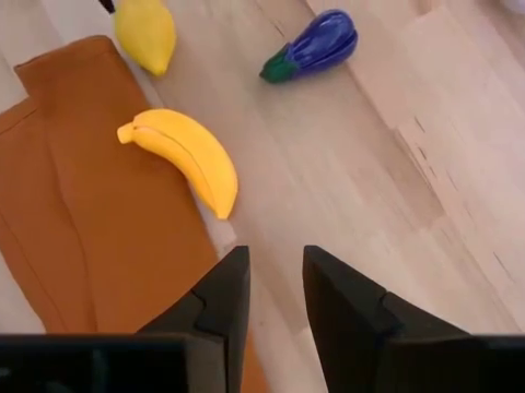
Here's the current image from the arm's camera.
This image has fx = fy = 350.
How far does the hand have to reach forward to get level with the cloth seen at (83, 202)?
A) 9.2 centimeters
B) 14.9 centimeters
B
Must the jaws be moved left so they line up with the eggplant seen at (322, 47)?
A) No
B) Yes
A
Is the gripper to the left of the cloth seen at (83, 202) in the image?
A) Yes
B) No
B
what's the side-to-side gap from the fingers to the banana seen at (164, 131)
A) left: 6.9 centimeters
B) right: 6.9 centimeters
A
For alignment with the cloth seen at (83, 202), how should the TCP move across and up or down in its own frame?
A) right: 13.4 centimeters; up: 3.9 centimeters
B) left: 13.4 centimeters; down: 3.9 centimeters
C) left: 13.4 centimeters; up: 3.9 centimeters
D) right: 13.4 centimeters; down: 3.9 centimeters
B
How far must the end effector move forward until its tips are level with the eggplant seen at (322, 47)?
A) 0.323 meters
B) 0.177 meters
B
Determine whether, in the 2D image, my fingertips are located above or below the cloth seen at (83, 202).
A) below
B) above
A
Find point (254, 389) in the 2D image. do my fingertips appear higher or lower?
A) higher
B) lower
A
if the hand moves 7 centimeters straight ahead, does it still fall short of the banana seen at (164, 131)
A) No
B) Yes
B
